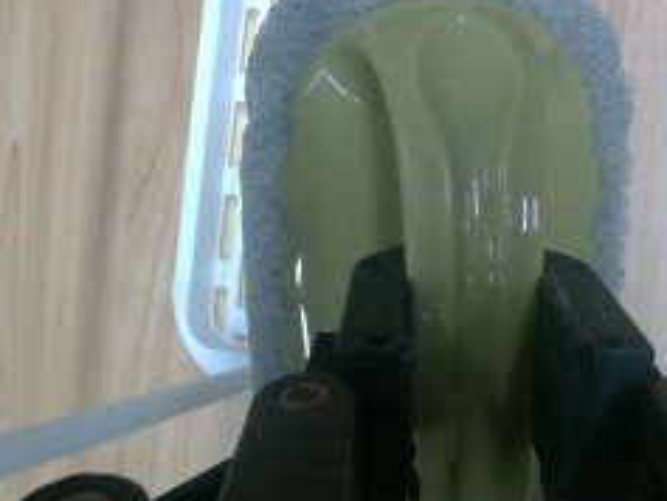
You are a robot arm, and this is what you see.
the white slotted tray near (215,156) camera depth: 21.8 centimetres
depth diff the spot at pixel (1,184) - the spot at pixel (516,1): 14.9 centimetres
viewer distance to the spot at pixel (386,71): 9.7 centimetres
